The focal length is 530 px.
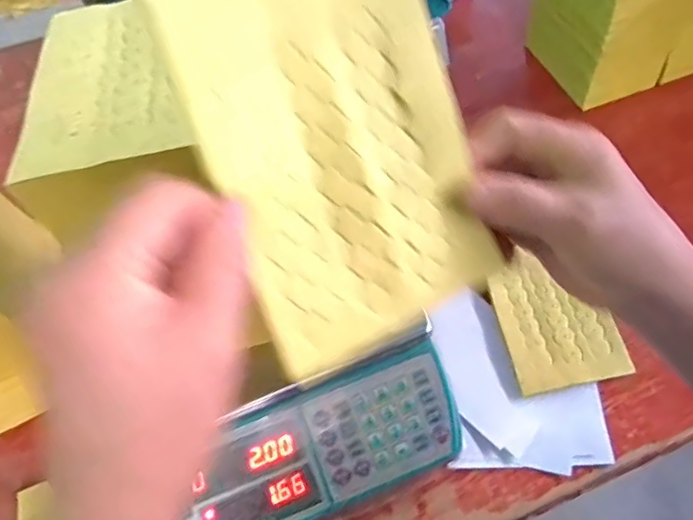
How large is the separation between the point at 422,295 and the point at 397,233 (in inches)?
1.28

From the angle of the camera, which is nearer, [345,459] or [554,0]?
[345,459]

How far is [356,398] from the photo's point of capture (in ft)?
1.496

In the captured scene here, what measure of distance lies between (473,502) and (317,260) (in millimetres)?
344

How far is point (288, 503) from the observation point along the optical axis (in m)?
0.450

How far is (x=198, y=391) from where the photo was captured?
0.611 ft

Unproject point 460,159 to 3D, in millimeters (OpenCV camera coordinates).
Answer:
(56, -49, 249)

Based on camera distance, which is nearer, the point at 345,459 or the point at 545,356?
the point at 345,459

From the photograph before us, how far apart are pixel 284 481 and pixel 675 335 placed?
0.323 meters

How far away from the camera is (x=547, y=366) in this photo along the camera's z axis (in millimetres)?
512

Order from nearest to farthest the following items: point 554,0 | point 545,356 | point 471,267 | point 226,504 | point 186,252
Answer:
point 186,252
point 471,267
point 226,504
point 545,356
point 554,0

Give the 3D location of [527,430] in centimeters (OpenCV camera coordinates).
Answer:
(17.1, 15.8, 49.0)

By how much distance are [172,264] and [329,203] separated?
7.2 cm

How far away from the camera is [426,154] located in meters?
0.245

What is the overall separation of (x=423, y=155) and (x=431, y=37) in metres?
0.054

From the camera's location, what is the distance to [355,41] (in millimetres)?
227

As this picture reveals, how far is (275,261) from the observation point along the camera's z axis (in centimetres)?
22.2

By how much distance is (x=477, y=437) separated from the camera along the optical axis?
49.4 centimetres

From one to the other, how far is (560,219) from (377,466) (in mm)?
298

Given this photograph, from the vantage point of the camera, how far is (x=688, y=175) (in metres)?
0.591

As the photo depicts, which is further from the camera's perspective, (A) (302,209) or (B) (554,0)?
(B) (554,0)

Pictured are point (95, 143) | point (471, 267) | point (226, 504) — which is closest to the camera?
point (471, 267)

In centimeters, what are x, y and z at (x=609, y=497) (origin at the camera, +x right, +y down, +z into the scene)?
(67.9, 60.9, 133.5)
